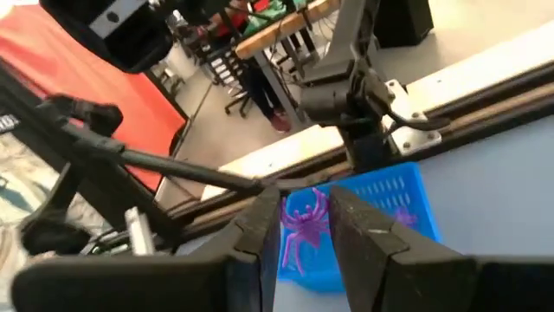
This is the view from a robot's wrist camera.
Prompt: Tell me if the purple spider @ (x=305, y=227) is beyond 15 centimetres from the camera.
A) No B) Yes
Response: B) Yes

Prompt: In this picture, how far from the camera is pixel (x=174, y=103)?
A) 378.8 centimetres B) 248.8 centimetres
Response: A) 378.8 centimetres

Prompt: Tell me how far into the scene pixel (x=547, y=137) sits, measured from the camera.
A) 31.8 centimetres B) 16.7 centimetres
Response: A) 31.8 centimetres

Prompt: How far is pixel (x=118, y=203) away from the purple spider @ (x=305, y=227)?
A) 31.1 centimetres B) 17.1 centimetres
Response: A) 31.1 centimetres

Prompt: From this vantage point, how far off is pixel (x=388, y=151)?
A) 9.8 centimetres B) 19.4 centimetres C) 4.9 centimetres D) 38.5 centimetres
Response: D) 38.5 centimetres

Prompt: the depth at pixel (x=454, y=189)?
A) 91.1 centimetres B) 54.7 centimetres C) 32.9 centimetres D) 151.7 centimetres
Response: C) 32.9 centimetres

